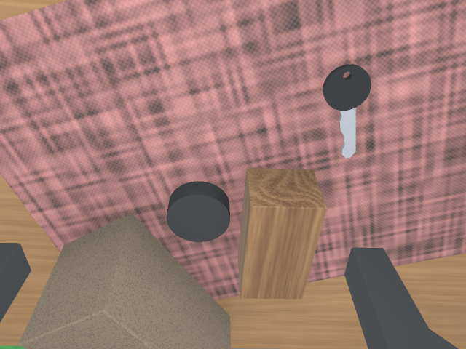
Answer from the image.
The gap between the jaw tips and the block at pixel column 279, row 232 is about 8.8 centimetres.
To be in line with the key, the fingertips should slide 6.9 centimetres to the right.
With respect to the fingers, the box at pixel column 124, row 297 is located on the left.
